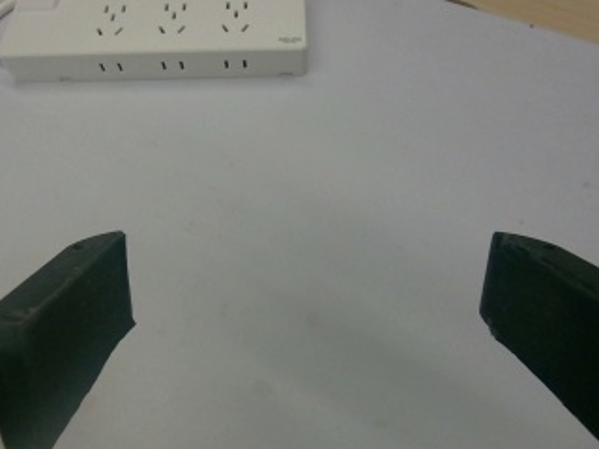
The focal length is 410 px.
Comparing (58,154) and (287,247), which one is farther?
(58,154)

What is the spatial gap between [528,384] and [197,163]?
21.6 centimetres

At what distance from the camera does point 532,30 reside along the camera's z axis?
0.32 m

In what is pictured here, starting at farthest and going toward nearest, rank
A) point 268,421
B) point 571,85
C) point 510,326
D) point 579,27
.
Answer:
1. point 579,27
2. point 571,85
3. point 268,421
4. point 510,326

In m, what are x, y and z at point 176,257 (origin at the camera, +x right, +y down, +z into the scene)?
(-0.070, 0.019, 0.225)

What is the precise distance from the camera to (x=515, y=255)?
8.8cm

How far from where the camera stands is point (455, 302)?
0.728 feet

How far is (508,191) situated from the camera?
0.25 metres

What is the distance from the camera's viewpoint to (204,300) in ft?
0.71

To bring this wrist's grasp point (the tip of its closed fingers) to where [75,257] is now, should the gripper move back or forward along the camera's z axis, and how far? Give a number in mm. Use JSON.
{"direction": "back", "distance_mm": 35}

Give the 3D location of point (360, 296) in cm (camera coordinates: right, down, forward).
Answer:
(3.2, 3.9, 22.1)

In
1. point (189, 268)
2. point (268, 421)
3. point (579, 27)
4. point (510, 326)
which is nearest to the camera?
point (510, 326)

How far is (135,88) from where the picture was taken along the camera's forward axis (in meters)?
0.28

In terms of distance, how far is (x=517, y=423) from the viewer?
19.8 cm

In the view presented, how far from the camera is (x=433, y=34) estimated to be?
0.31m

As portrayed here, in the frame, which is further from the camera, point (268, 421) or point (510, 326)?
point (268, 421)

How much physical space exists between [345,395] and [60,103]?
0.26 metres

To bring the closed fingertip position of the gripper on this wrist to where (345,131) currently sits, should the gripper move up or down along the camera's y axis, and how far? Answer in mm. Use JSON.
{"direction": "up", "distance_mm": 69}

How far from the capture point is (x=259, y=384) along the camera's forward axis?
19.9 centimetres

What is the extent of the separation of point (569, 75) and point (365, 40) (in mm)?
142

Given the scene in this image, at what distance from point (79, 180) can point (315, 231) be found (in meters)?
0.15

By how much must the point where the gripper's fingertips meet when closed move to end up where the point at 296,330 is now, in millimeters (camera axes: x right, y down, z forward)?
(-1, 46, 98)

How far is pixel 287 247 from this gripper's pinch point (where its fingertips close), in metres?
0.12

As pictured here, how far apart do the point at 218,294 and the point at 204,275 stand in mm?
13

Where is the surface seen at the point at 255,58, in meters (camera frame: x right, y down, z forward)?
(-0.030, -0.112, 0.272)

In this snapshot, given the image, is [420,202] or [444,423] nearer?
[444,423]

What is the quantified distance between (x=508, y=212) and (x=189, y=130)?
0.663 feet
